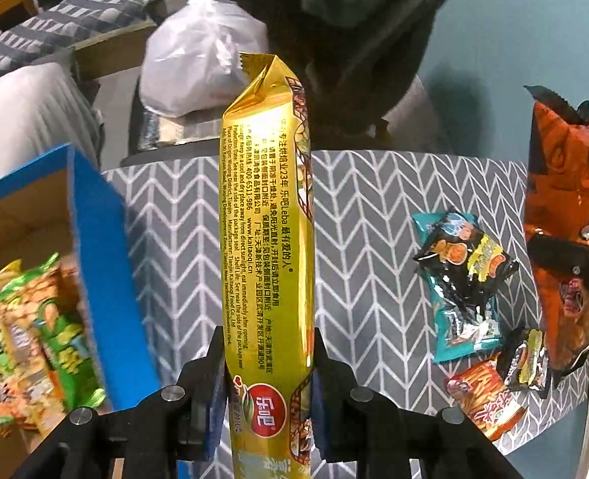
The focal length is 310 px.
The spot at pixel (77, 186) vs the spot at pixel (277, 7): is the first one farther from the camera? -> No
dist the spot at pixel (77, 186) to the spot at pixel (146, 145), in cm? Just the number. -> 36.6
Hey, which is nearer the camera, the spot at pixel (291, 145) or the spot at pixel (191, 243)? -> spot at pixel (291, 145)
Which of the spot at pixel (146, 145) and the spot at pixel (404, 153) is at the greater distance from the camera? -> spot at pixel (146, 145)
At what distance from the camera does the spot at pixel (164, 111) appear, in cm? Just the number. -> 51.4
